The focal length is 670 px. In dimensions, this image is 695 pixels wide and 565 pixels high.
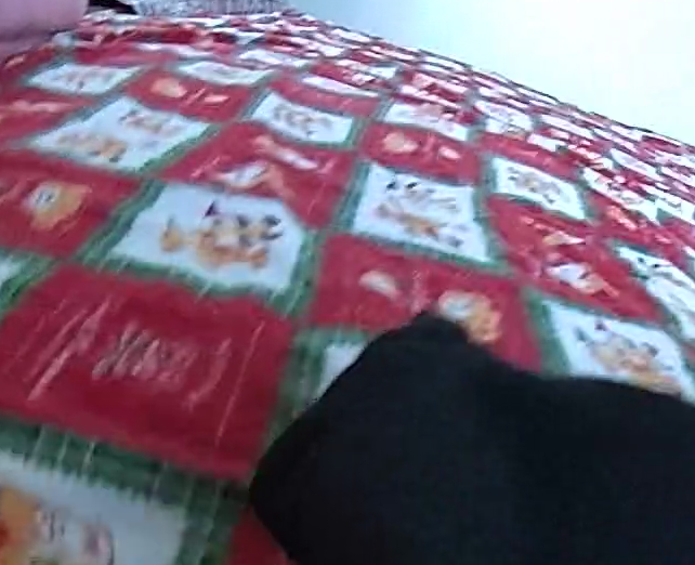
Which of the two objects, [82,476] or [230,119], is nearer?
[82,476]

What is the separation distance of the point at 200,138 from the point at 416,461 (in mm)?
341

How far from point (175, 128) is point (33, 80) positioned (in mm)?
160

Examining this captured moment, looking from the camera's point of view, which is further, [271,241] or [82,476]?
[271,241]

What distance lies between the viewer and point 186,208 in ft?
0.988

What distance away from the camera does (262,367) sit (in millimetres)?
207

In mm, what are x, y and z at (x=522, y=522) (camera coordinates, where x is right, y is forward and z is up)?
(32, 114, -44)

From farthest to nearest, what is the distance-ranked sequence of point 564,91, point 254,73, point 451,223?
point 564,91 > point 254,73 > point 451,223

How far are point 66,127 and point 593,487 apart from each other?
365mm

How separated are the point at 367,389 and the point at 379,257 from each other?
17.7 cm

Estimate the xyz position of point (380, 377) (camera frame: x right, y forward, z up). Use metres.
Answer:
(0.007, 0.136, -0.020)

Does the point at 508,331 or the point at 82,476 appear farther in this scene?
the point at 508,331

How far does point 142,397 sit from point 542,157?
19.87 inches

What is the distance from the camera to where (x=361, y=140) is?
497 millimetres

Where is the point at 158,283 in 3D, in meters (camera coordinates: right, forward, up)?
(-0.069, 0.238, 0.002)

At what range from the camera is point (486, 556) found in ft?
0.339

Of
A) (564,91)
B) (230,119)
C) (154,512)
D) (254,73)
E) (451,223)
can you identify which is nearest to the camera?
(154,512)

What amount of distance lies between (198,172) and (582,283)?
21.9 cm

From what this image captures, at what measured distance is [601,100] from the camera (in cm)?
221.4

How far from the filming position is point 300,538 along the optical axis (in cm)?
11.6

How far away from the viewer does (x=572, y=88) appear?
2213mm

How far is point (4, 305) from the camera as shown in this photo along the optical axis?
0.670 feet

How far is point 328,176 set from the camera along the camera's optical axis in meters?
0.399
